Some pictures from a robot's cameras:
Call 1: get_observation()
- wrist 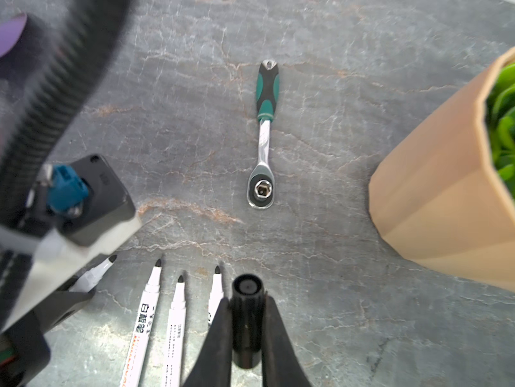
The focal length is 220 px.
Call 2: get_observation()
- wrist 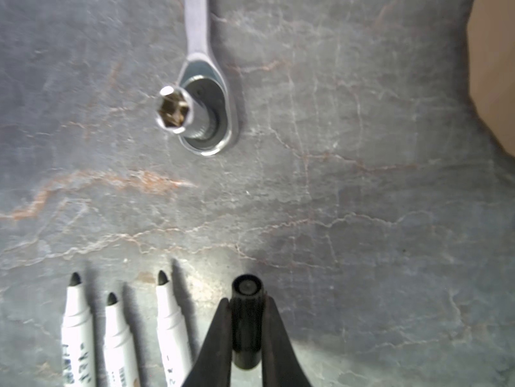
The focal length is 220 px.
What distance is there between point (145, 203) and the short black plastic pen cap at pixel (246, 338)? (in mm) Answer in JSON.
{"estimate_mm": 78}
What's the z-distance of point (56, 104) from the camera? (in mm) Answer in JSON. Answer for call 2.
{"estimate_mm": 115}
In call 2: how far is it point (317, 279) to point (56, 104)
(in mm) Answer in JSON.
{"estimate_mm": 166}
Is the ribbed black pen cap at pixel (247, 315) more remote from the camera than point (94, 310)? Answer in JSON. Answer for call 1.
{"estimate": false}
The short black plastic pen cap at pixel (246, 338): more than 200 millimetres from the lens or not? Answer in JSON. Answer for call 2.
{"estimate": false}
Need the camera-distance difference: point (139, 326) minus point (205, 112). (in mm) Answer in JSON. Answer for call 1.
{"estimate_mm": -57}
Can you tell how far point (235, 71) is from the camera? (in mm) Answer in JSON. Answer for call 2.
{"estimate_mm": 103}
